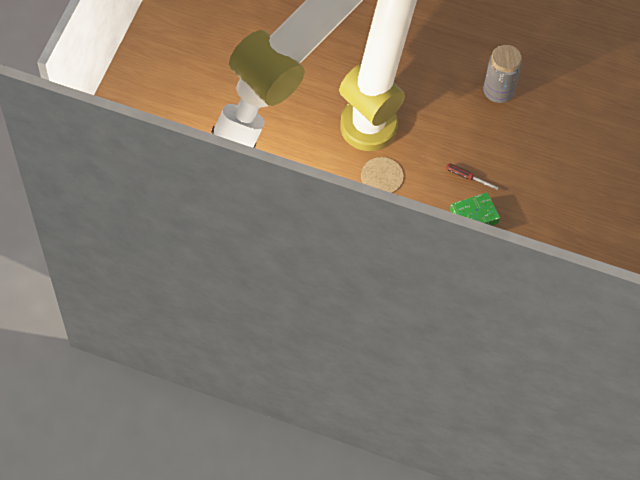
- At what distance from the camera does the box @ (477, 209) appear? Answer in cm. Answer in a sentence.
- The camera's distance to the box @ (477, 209) comes out to 357 centimeters.
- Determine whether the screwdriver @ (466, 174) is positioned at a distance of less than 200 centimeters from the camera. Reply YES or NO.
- NO
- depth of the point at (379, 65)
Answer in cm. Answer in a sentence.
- The camera sees the point at (379, 65) at a depth of 342 centimeters.
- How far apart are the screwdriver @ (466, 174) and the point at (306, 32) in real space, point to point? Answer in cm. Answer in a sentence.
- Going straight from the screwdriver @ (466, 174) to the point at (306, 32) covers 73 centimeters.
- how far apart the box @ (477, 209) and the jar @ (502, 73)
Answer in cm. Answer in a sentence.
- The 3D distance between the box @ (477, 209) and the jar @ (502, 73) comes to 32 centimeters.
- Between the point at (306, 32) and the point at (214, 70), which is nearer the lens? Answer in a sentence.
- Between the point at (214, 70) and the point at (306, 32), the one closer to the camera is the point at (306, 32).
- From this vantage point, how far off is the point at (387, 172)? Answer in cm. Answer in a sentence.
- Looking through the camera, the point at (387, 172) is about 364 centimeters away.
